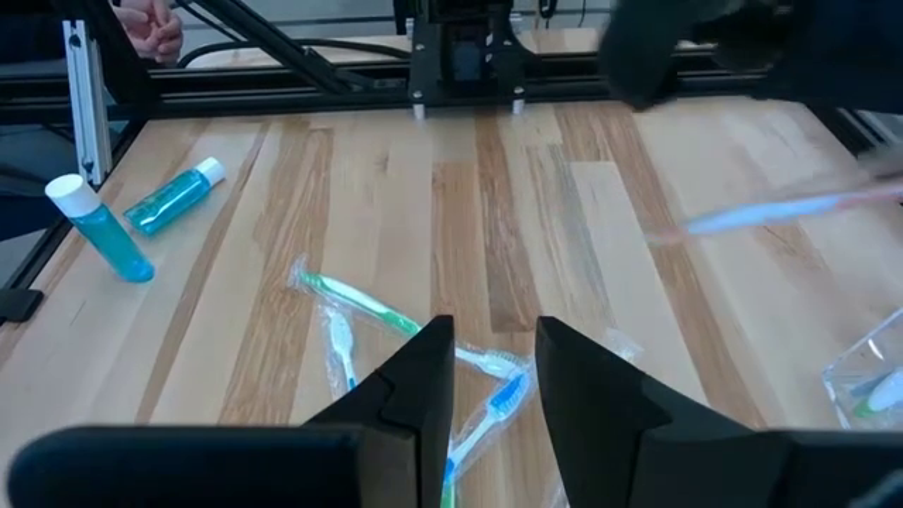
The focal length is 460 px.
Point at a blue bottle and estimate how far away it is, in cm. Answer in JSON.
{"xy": [71, 192], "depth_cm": 29.8}
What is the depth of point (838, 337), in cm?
31.0
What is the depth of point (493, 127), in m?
0.477
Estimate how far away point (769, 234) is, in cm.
37.1
